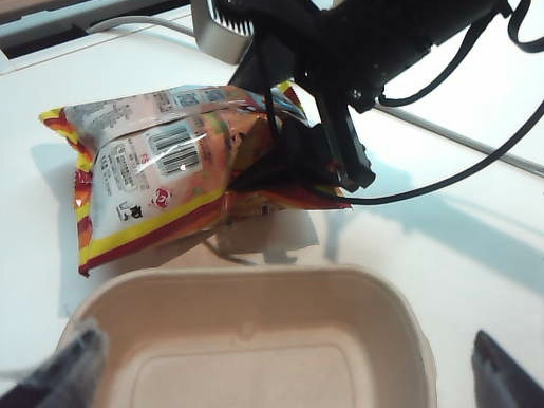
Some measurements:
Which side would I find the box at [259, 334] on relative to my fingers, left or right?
left
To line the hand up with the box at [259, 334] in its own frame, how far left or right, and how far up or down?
left: 1.4 in, then down: 6.3 in
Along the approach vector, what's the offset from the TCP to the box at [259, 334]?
around 5.5 in
